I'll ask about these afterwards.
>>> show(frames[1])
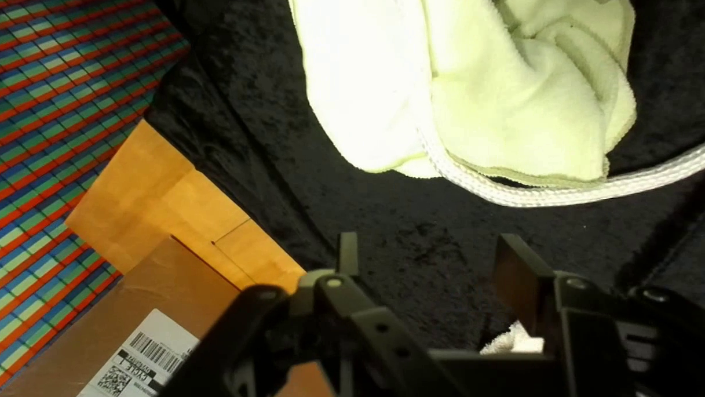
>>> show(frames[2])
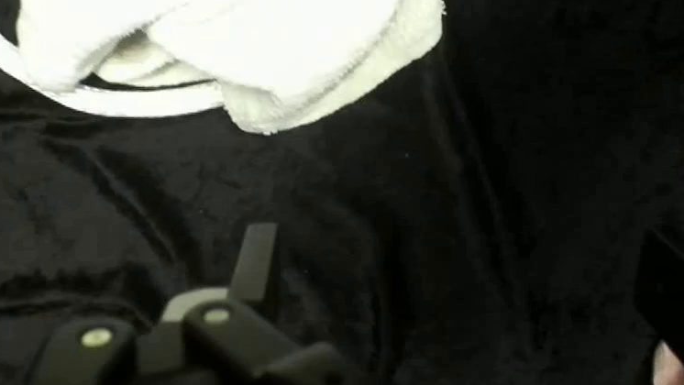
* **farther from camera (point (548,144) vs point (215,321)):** point (548,144)
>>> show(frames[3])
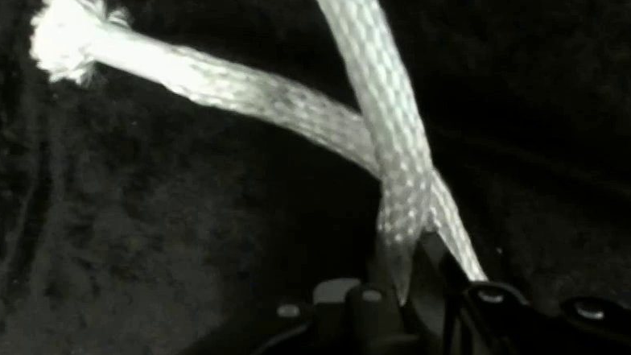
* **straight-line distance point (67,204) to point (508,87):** 0.139 m
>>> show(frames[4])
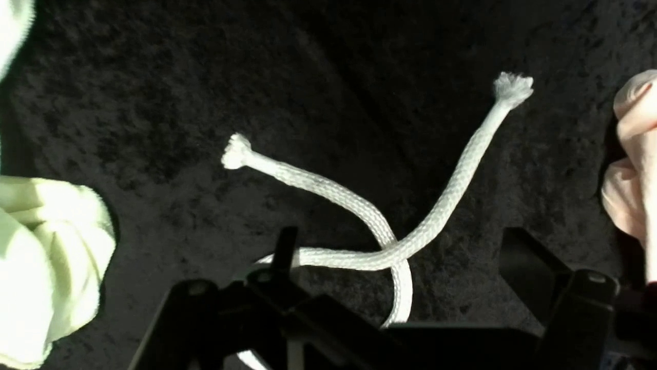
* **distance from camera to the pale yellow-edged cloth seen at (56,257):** 0.256 m
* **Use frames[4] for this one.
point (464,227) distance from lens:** 0.294 m
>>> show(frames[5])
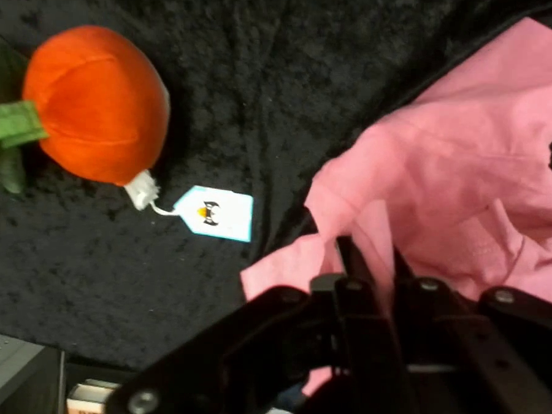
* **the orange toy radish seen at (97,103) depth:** 0.228 m
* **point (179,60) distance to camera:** 0.277 m
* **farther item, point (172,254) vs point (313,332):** point (172,254)
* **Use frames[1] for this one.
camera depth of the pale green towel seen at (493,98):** 0.241 m
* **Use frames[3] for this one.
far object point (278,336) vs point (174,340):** point (174,340)
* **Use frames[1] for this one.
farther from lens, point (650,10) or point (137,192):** point (137,192)
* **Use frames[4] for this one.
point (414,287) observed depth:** 0.302 m
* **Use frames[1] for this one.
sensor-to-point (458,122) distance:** 0.256 m
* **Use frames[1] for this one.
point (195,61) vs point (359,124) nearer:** point (359,124)
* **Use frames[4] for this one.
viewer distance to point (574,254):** 0.304 m
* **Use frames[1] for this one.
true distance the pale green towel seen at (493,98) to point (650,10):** 0.094 m
